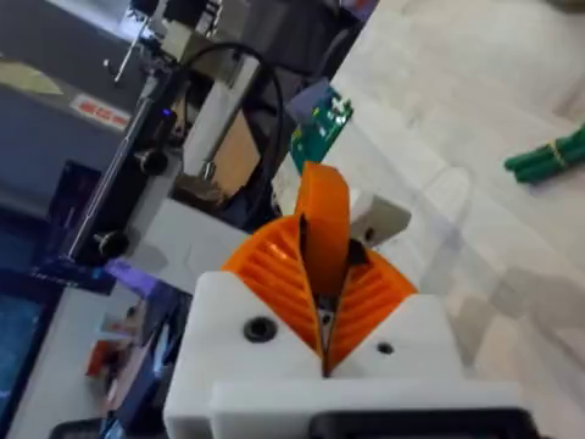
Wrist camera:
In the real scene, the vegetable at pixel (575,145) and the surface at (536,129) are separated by 67 millimetres, point to point.
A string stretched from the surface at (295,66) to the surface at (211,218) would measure 1362 millimetres.
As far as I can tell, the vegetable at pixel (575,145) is 326 millimetres from the camera.
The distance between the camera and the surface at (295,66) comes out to 1573 millimetres.
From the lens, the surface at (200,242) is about 321 millimetres away.
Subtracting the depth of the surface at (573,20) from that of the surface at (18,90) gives 2356 millimetres.
